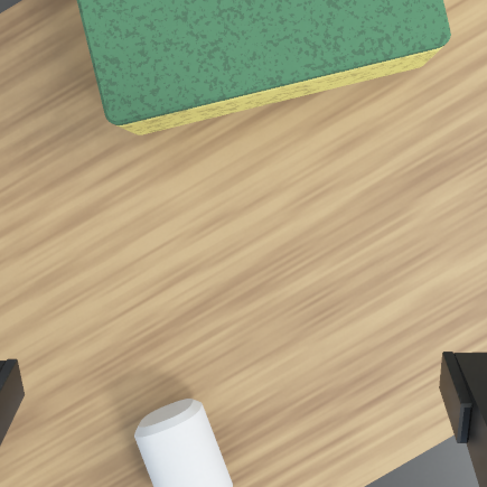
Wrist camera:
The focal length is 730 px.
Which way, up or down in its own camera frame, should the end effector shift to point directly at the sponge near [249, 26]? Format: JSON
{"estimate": "up"}
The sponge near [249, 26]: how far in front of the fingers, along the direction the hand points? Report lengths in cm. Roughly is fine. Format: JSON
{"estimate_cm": 11}
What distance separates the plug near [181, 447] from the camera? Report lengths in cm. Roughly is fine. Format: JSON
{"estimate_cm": 24}
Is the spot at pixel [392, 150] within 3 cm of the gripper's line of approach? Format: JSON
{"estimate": false}
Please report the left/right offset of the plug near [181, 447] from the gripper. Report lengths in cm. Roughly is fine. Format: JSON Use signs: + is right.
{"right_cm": -2}
